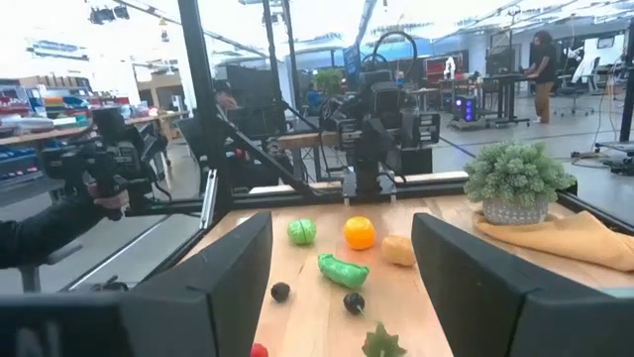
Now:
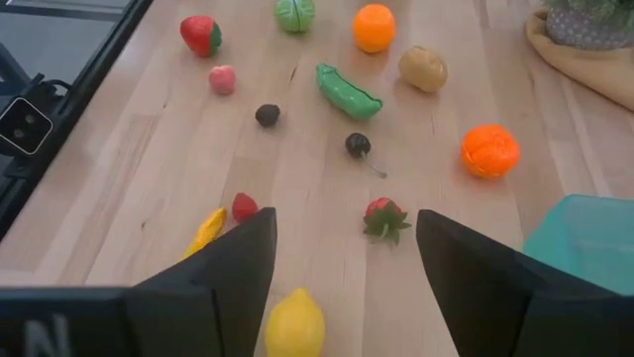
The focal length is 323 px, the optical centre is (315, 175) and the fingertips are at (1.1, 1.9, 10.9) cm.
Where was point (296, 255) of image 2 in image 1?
out of view
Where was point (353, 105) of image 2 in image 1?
[346, 275]
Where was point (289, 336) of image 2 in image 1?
out of view
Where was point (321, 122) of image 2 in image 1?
[323, 295]
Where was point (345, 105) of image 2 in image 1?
[340, 277]
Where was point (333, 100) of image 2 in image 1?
[331, 277]
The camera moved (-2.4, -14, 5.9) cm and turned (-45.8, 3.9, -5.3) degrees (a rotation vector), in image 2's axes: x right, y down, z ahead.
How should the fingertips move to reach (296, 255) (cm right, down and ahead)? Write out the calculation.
Match in image 1: out of view, so can't triangulate
Depth by eye: about 27.9 cm
Right of the camera = (x - centre x) * depth / focal length = (296 - 315) * 27.9 / 323 = -1.6 cm
Down from the camera = (y - centre y) * depth / focal length = (255 - 175) * 27.9 / 323 = 6.9 cm
From the fingertips = (right, down, depth) - fingertips = (-1.6, 6.9, 27.9) - (1.1, 1.9, 10.9) = (-2.7, 5.0, 17.0) cm
Between the fingers? no
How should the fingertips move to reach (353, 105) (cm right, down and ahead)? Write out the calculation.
Match in image 1: (346, 275)
Lens distortion: small
Corrected for the turn = (346, 275) rotated by (45.8, -3.9, 5.3) degrees = (328, 1)
Shift in y = 1 - 105 = -104 px
Pixels from centre = 1 - 175 = -174 px
Depth = (focal length * move down - pixels from centre * move ahead) / shift = (323 * (-14) - (-174) * 5.9) / (-104) = (-4522 - (-1026.6)) / (-104) = -3495.4 / (-104) = 33.6 cm
Right of the camera = (x - centre x) * depth / focal length = (353 - 315) * 33.6 / 323 = 4.0 cm
Down from the camera = (y - centre y) * depth / focal length = (105 - 175) * 33.6 / 323 = -7.3 cm
From the fingertips = (right, down, depth) - fingertips = (4.0, -7.3, 33.6) - (1.1, 1.9, 10.9) = (2.9, -9.2, 22.7) cm
Between the fingers? no
